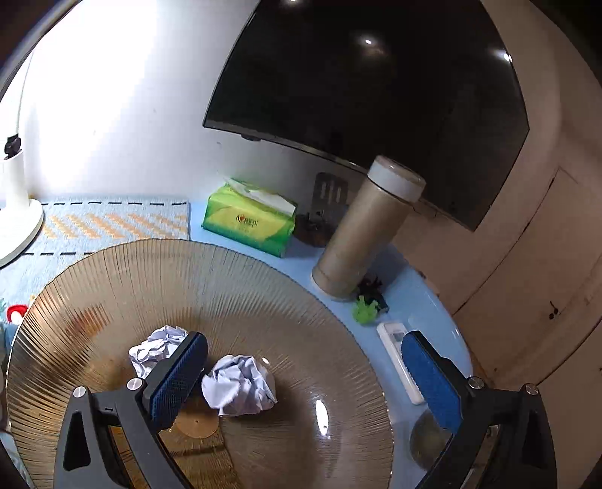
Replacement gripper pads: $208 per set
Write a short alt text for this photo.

A robot gripper reaches over a large ribbed glass dish holding crumpled paper, on a table below a dark screen.

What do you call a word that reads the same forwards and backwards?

A palindrome

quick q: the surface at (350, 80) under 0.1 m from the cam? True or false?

false

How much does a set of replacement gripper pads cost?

A set of replacement gripper pads costs $208.

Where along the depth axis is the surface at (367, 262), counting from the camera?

It's about 0.280 m away.

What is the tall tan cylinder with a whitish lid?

A bottle or tumbler

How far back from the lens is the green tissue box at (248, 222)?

It's 0.306 m away.

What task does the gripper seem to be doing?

Handling crumpled paper balls

